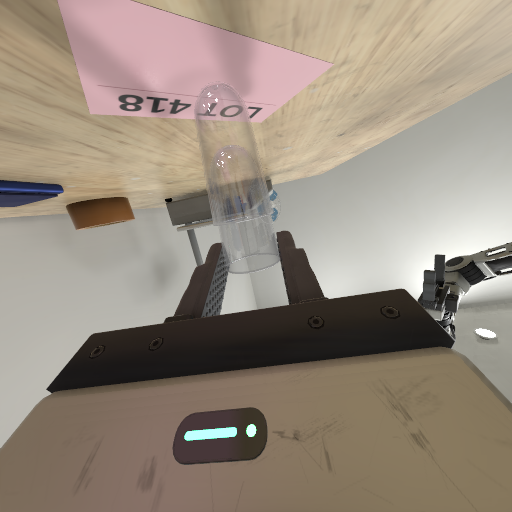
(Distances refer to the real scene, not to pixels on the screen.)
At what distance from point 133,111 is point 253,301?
275.5 cm

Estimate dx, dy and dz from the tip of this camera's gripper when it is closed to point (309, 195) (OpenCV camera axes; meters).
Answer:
(0.681, -0.761, 2.333)

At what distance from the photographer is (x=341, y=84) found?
0.143 metres

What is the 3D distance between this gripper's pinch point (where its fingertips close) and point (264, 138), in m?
0.151

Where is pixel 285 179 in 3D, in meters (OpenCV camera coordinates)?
(0.120, -0.311, 0.798)

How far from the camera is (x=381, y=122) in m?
0.263

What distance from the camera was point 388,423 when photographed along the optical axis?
3.6 cm

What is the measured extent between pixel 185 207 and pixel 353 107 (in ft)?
1.679

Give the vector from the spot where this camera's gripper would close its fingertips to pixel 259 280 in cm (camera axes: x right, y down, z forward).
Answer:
(5.4, 36.3, 270.4)

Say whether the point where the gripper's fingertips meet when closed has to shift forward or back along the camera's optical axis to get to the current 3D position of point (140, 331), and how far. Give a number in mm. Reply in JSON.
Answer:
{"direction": "back", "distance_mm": 84}

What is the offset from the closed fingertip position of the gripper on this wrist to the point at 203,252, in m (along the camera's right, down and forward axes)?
(-0.346, -0.017, 1.150)

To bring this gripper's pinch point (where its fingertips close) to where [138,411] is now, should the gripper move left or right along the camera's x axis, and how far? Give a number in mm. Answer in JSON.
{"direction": "left", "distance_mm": 24}

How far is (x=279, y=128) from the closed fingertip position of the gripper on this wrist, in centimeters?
14.1

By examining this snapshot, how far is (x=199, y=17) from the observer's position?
0.073 metres

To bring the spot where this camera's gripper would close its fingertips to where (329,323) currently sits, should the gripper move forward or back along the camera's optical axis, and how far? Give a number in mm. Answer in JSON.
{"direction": "back", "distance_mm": 96}

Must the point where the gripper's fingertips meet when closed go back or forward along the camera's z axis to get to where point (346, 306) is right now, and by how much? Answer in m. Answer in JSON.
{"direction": "back", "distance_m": 0.092}

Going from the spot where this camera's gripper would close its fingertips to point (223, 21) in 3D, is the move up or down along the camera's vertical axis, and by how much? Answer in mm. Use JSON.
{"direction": "up", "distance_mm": 85}

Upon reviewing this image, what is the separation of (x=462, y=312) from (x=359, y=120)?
12.220 feet

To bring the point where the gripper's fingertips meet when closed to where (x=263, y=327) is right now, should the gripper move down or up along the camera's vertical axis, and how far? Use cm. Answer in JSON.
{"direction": "down", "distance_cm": 2.8}

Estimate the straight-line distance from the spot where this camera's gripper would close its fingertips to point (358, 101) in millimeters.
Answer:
168
